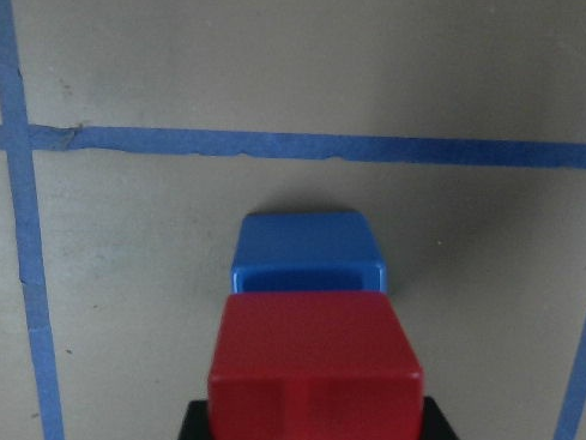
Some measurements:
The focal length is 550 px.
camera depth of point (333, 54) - 201 millimeters
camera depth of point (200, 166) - 214 millimeters
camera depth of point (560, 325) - 240 millimeters
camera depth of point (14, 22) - 195 millimeters
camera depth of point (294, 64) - 201 millimeters
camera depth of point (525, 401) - 253 millimeters
